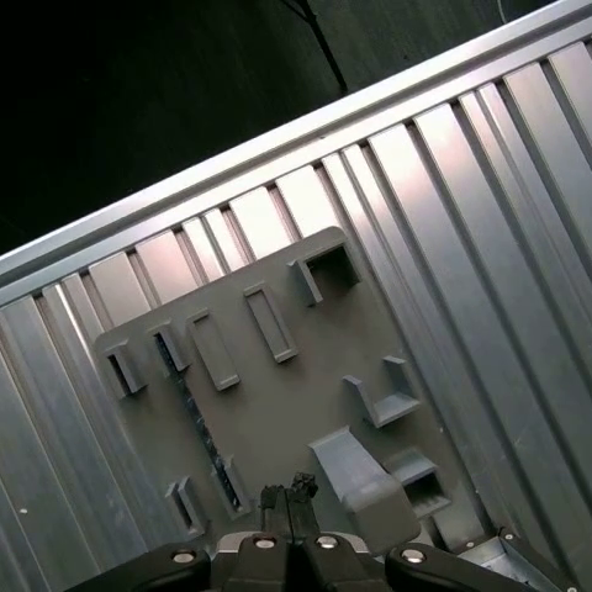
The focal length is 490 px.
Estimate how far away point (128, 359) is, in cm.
35.4
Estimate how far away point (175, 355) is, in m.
0.344
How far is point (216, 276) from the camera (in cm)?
37.4
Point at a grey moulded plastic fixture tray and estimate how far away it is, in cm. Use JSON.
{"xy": [231, 379], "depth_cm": 35.6}
